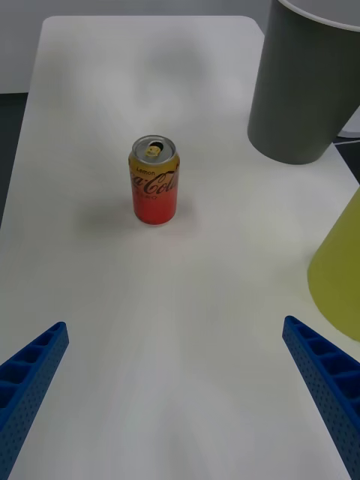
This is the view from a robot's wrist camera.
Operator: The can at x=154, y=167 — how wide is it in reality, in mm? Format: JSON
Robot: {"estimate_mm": 60}
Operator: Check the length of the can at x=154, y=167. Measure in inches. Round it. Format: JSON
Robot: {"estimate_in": 5}
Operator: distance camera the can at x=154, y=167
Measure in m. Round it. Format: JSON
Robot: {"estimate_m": 0.35}
